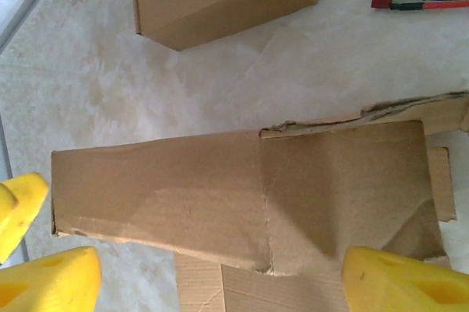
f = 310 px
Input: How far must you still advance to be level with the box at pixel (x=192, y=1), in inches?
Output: 7.7 inches from the fingertips.
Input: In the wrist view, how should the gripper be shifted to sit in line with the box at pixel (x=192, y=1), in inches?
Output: Translate 0.8 inches left and 2.8 inches up.
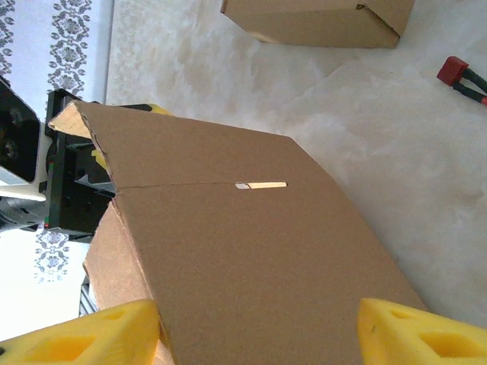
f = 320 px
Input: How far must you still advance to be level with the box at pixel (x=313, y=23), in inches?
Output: 7.2 inches from the fingertips.
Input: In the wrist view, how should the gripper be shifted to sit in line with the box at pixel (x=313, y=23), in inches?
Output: Translate 1.6 inches right and 3.4 inches up.
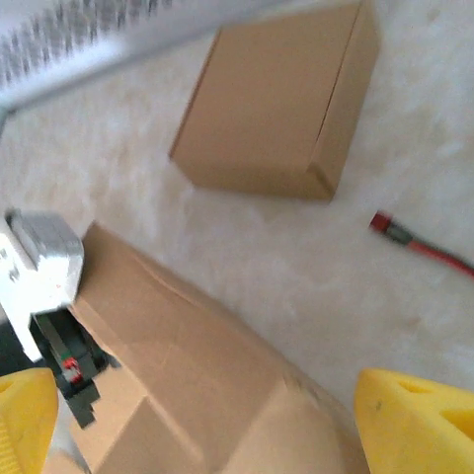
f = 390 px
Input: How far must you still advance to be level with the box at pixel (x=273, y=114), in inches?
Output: 10.4 inches from the fingertips.
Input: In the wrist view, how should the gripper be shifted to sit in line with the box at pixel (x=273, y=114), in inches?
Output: Translate 2.3 inches right and 1.1 inches up.
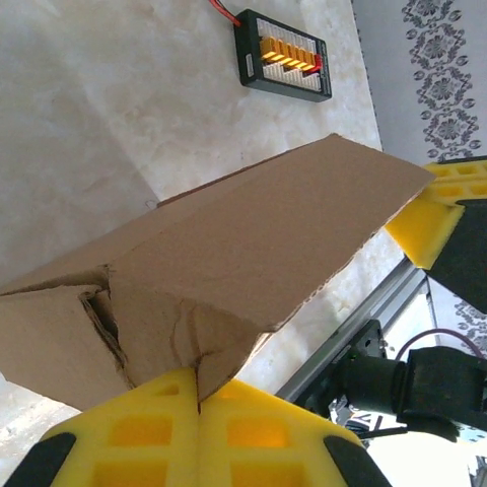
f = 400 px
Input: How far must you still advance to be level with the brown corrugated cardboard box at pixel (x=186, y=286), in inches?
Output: 0.3 inches from the fingertips.
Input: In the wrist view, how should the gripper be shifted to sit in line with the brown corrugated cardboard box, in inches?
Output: Translate 0.1 inches left and 1.0 inches up.
